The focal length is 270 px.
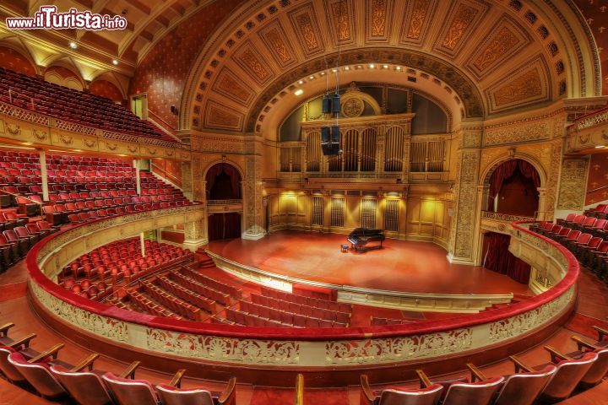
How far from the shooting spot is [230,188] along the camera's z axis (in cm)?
1466

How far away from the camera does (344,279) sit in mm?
8836

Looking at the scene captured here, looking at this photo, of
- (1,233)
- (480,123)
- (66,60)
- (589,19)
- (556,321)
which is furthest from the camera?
(66,60)

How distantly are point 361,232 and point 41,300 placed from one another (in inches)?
430

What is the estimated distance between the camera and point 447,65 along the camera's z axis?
10500mm

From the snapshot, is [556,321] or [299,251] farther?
[299,251]

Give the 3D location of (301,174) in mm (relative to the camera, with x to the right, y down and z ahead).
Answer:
(-125, -1670, 15797)

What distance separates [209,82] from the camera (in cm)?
1212

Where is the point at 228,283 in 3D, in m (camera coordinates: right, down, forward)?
(-2.72, 2.90, 9.62)

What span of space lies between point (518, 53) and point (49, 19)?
52.6 ft

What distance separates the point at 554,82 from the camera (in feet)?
26.4

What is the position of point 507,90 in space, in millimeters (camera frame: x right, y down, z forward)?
(7138, -3933, 9406)

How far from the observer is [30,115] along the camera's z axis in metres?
7.04

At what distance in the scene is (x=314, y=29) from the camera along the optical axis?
1062cm

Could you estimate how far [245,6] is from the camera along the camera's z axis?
10125 millimetres

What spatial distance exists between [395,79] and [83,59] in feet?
48.1

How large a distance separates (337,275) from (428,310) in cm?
291

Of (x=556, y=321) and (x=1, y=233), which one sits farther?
(x=1, y=233)

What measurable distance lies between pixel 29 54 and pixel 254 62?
9.23 m

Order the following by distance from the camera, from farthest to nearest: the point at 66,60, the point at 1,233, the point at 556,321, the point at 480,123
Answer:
the point at 66,60 → the point at 480,123 → the point at 1,233 → the point at 556,321

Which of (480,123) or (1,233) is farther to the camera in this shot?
(480,123)

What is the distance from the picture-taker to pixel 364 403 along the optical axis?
6.79 feet

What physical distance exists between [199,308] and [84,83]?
1323cm
